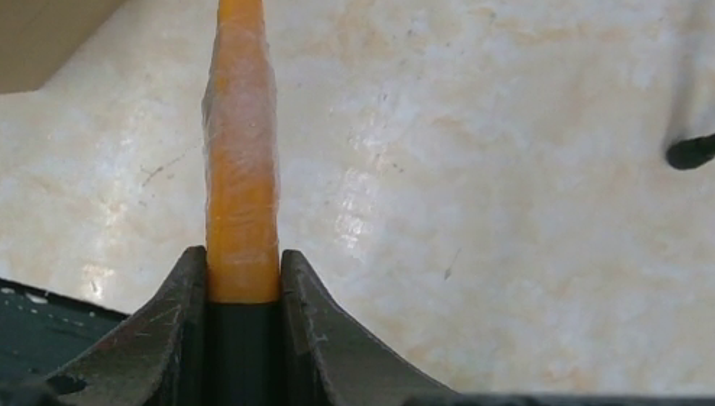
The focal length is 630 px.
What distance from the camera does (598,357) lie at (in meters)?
0.458

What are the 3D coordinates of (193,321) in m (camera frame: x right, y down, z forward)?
(-0.026, 0.019, 0.097)

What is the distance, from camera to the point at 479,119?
406 mm

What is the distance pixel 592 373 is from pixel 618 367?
0.019 meters

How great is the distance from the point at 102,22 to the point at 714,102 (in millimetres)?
388

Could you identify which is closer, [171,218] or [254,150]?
[254,150]

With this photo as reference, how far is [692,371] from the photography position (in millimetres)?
474

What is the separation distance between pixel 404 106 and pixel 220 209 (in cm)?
28.0

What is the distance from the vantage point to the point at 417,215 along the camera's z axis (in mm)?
411

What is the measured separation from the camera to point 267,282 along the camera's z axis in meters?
0.122

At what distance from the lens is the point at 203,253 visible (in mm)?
134

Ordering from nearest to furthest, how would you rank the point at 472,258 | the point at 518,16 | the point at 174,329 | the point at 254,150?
the point at 174,329, the point at 254,150, the point at 518,16, the point at 472,258

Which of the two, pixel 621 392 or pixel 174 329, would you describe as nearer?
pixel 174 329

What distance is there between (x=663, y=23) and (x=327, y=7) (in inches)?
8.39

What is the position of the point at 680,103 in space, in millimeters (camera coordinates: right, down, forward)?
(205, -64, 431)

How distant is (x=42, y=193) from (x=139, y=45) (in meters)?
0.109

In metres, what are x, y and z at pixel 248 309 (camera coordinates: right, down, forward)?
(-0.021, 0.020, 0.118)

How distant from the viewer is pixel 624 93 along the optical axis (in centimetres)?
42.2

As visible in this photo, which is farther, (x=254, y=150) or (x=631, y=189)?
(x=631, y=189)

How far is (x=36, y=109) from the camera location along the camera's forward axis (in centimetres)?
35.1

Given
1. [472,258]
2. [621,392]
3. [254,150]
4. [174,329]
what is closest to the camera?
[174,329]

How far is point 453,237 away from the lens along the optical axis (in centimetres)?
41.9

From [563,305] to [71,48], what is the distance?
0.352m
